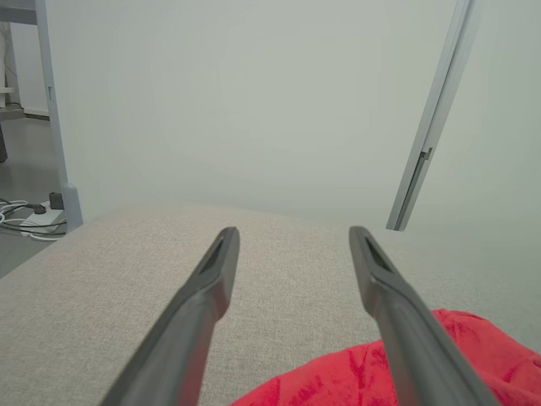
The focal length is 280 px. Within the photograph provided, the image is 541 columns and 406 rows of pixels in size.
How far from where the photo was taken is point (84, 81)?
71.8 cm

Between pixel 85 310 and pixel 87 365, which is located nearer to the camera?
pixel 87 365

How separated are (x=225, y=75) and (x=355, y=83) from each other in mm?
322

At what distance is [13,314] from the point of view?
0.901ft

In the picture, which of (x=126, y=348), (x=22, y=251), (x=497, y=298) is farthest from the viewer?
(x=22, y=251)

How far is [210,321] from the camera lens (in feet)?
0.256

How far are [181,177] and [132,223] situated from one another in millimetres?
373

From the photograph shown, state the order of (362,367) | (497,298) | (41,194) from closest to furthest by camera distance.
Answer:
(362,367)
(497,298)
(41,194)

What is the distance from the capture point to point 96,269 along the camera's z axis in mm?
338

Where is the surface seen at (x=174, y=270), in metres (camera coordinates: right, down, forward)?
(-0.112, 0.080, 0.341)

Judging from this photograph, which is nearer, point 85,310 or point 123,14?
point 85,310

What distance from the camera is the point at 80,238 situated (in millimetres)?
405

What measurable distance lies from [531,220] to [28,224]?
171.7cm

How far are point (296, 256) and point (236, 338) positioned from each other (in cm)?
15.0

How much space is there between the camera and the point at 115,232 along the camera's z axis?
0.422 metres

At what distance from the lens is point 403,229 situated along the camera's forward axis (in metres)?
0.827

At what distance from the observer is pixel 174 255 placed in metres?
0.373

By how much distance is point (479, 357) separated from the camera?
0.212m

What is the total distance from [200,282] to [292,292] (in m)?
0.255

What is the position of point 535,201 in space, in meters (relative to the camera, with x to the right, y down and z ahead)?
(0.785, -0.004, 0.736)

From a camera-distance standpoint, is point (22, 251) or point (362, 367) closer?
point (362, 367)

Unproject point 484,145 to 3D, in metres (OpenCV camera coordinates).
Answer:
(0.586, -0.157, 0.699)

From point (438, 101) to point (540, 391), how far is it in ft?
2.215
